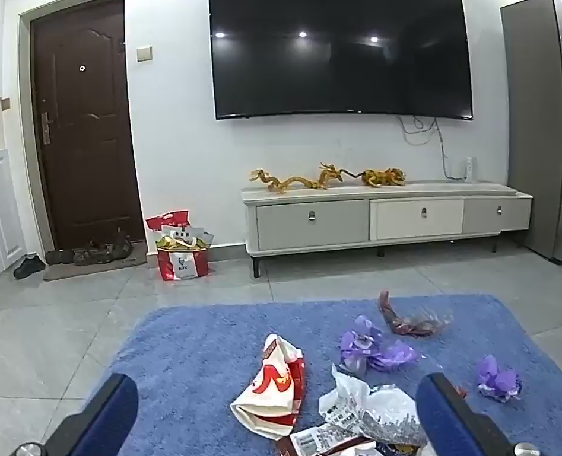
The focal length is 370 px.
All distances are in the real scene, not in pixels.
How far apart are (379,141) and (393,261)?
2.319 ft

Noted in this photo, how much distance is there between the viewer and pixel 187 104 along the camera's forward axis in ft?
6.17

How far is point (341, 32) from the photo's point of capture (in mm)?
1808

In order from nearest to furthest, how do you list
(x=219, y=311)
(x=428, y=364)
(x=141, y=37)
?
(x=428, y=364) < (x=219, y=311) < (x=141, y=37)

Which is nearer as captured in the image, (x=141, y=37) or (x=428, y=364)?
(x=428, y=364)

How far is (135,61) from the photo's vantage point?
5.857ft

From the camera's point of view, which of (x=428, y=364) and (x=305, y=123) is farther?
(x=305, y=123)

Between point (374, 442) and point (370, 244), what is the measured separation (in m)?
1.71

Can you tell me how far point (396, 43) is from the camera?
1.86m

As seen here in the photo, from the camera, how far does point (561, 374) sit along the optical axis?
0.33 m

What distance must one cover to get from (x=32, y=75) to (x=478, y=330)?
3132 millimetres

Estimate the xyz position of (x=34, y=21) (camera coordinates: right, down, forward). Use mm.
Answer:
(-1926, -1739, 2064)

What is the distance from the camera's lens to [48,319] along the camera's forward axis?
152.8cm

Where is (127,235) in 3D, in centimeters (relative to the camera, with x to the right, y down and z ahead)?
(-110.6, 3.1, 248.1)

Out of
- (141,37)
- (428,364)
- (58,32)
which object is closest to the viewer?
(428,364)

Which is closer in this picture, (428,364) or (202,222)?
(428,364)

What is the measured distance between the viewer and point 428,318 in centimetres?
49.8

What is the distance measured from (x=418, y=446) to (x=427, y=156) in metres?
2.12

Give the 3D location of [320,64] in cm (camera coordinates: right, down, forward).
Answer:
(21.2, -90.0, 184.7)

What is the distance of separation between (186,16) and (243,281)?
150.8 cm

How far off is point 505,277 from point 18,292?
9.553 feet

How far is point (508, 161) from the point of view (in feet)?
7.16

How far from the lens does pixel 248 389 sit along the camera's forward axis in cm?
36.3
